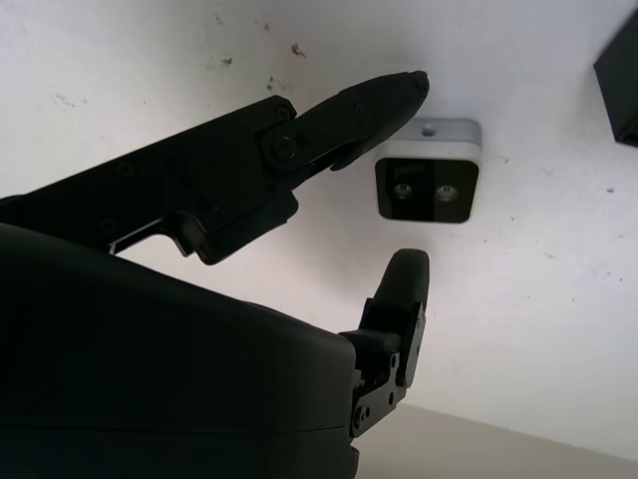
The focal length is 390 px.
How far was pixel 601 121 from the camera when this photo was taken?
14.4 centimetres

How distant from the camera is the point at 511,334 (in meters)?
0.31

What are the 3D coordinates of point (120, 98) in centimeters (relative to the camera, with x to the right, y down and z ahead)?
(-10.3, -7.0, 19.2)

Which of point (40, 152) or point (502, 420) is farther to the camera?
point (502, 420)

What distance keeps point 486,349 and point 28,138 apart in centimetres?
37.5

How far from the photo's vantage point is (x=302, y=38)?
145 millimetres

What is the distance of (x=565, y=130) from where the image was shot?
0.494ft

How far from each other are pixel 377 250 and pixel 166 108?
0.14 metres

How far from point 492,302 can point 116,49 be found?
0.26 meters

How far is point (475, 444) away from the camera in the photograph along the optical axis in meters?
0.64

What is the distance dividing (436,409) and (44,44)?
0.57m

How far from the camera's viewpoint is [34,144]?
0.796ft

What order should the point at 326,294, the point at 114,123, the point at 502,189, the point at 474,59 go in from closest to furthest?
the point at 474,59, the point at 502,189, the point at 114,123, the point at 326,294

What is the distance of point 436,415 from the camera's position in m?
0.57

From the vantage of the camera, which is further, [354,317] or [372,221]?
[354,317]

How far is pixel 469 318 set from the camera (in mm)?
300

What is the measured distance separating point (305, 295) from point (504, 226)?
0.18m

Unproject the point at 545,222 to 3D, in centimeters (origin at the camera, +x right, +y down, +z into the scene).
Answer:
(10.9, -0.9, 19.5)

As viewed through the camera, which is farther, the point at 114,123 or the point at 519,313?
the point at 519,313

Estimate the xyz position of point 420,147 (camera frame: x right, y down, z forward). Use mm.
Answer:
(36, -36, 151)

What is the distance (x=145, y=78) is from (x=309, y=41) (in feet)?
0.28

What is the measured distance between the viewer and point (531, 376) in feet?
1.21

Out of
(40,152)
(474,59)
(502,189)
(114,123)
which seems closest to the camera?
(474,59)
